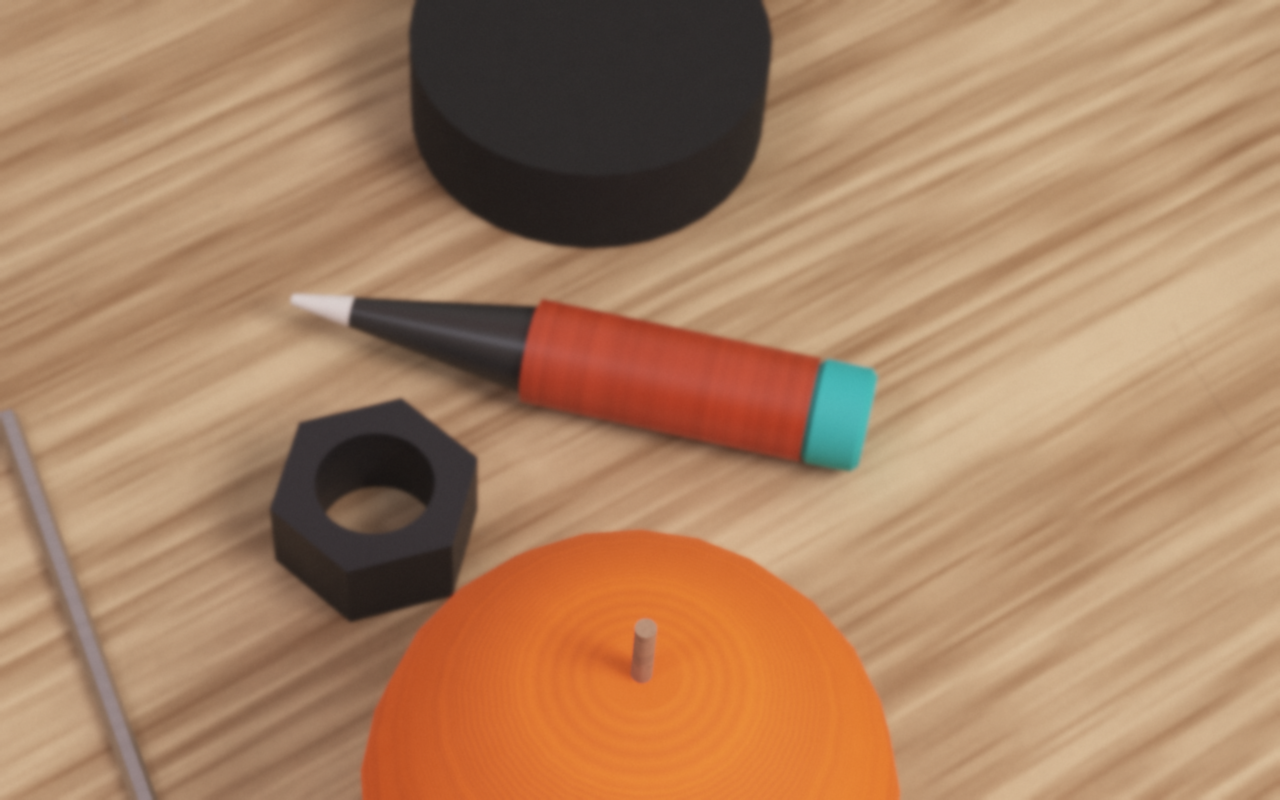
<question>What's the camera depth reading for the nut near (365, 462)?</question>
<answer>about 40.9 centimetres</answer>
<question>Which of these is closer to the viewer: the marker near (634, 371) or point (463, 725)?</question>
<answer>point (463, 725)</answer>
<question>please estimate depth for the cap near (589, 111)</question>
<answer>about 43.4 centimetres</answer>
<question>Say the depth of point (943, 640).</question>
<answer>about 40.4 centimetres</answer>
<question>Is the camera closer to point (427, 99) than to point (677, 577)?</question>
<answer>no</answer>
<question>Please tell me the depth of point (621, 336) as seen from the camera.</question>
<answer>about 41.3 centimetres</answer>
